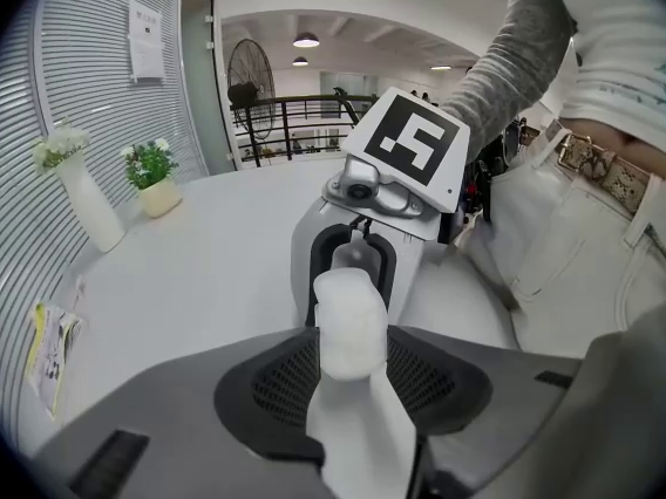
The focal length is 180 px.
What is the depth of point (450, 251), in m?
0.27
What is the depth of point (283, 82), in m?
3.13
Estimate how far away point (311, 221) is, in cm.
14.3
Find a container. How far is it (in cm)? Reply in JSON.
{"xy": [350, 327], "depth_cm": 9.9}
